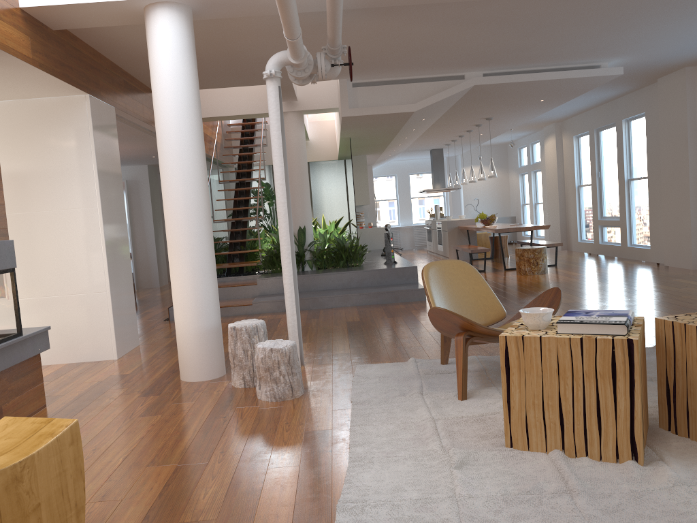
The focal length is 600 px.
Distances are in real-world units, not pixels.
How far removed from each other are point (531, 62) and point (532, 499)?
19.7 feet

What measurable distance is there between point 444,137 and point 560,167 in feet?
8.58

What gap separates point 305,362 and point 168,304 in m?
4.80

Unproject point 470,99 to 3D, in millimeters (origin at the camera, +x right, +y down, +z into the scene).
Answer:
(1655, -2190, 8177)

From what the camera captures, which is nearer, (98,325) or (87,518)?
(87,518)

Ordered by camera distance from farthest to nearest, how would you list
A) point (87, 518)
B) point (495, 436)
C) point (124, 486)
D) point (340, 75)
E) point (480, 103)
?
point (480, 103) → point (340, 75) → point (495, 436) → point (124, 486) → point (87, 518)

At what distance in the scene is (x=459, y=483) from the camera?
233 centimetres

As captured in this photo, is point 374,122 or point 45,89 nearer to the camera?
point 45,89

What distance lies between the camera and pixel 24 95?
4952 mm

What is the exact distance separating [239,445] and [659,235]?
8.27 metres

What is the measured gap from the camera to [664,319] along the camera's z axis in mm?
2705

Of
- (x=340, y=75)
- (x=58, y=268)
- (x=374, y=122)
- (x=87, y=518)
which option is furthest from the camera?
(x=374, y=122)

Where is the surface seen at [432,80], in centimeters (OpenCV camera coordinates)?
(103, -221, 736)

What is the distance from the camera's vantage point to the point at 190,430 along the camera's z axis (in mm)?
3267

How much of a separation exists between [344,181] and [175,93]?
28.4ft

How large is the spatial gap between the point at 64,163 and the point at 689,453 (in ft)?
16.1

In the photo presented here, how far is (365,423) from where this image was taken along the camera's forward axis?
3134mm

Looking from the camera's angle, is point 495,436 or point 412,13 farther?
point 412,13

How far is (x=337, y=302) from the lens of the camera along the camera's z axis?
727 cm

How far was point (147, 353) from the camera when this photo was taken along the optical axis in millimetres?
5425

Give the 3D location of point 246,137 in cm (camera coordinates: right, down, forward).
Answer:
(-189, -228, 1116)

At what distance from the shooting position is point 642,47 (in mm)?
6740

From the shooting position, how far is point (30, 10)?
406 centimetres
